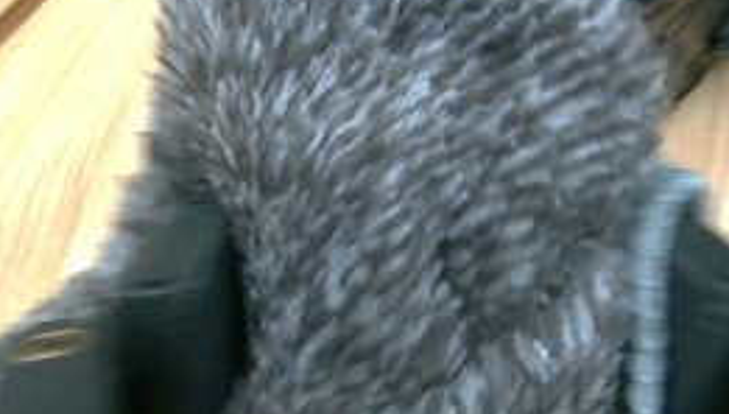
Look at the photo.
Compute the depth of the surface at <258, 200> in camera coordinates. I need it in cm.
roughly 8.1 cm

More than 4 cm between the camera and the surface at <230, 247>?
yes

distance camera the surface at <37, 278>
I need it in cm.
roughly 15.1 cm

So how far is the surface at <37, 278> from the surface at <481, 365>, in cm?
roughly 12.2 cm

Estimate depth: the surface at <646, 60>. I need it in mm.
roughly 82 mm

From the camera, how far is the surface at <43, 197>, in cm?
roughly 16.3 cm

